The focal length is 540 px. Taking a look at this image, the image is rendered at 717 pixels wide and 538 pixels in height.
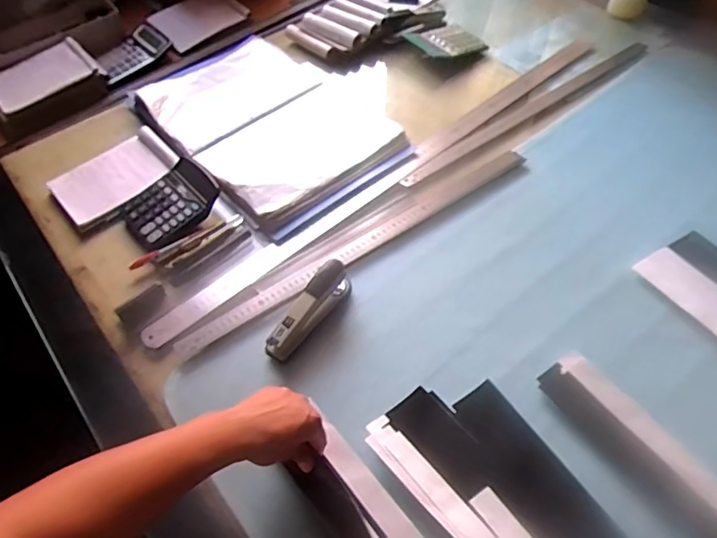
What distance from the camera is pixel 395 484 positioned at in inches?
23.39

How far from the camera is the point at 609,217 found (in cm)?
89.2

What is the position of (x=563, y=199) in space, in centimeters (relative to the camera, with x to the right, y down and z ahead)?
(33.3, -11.3, 91.1)

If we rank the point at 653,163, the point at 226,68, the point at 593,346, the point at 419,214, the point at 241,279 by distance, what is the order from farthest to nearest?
the point at 226,68 > the point at 653,163 > the point at 419,214 > the point at 241,279 > the point at 593,346

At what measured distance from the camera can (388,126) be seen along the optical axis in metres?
1.305

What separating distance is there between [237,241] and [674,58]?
1.002 m

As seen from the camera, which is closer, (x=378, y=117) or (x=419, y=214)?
(x=419, y=214)

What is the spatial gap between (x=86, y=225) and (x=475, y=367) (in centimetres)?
66.9

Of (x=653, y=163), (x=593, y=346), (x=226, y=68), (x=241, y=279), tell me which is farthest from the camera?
(x=226, y=68)

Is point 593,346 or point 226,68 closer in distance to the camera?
point 593,346

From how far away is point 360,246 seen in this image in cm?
83.1

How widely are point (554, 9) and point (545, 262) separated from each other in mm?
855

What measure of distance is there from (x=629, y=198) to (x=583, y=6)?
0.689 meters

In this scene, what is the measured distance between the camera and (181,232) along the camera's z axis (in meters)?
0.854

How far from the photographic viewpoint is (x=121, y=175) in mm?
942

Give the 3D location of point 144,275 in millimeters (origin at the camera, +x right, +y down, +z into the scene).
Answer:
(-333, 11, 822)

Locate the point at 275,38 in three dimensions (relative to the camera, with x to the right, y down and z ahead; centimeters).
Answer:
(-19.3, -53.4, 124.7)

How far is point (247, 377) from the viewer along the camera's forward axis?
2.413 feet

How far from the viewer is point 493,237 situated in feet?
2.824

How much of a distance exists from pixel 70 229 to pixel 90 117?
37.0 cm

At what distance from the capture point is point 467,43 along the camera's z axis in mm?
1173

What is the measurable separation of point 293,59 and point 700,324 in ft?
3.138
